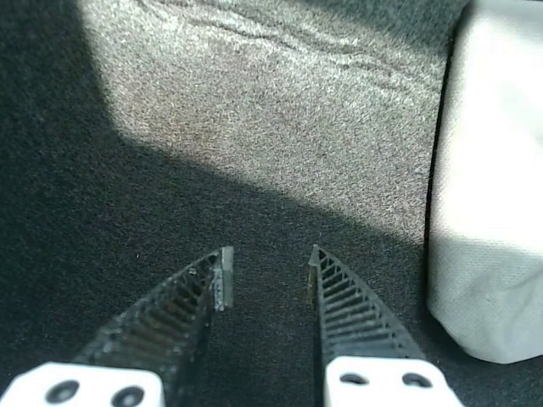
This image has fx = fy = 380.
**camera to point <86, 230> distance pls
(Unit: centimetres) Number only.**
18.1

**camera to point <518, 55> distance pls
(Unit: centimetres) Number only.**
16.7

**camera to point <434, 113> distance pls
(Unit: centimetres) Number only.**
17.2

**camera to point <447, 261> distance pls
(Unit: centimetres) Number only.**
18.1

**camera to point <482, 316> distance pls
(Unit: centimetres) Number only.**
18.4

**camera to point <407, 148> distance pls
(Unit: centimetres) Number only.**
17.4

